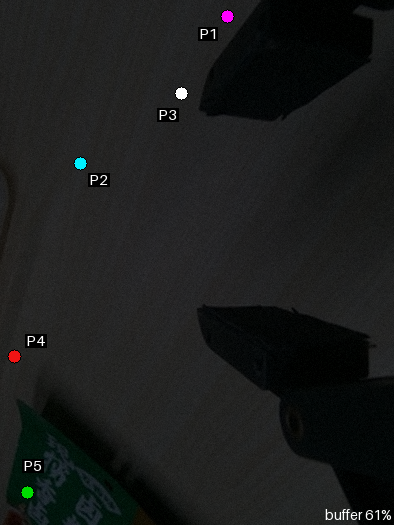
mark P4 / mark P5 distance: 0.111 metres
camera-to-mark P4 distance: 0.270 metres
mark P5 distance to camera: 0.288 metres
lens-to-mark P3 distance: 0.155 metres
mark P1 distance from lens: 0.138 metres
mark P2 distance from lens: 0.194 metres
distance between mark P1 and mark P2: 0.103 metres
